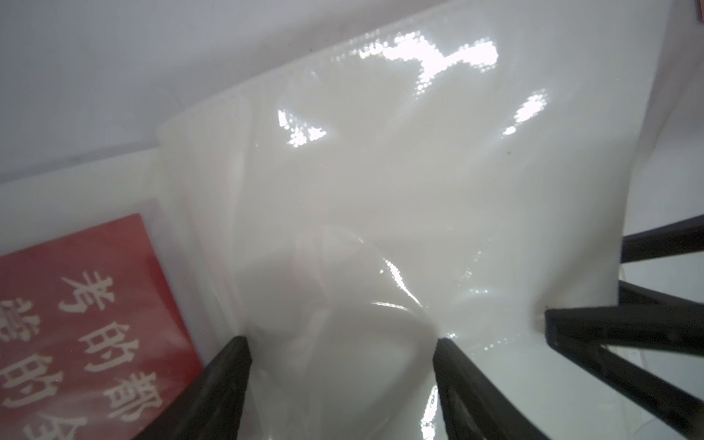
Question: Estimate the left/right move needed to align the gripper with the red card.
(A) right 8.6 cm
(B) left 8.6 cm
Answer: (B)

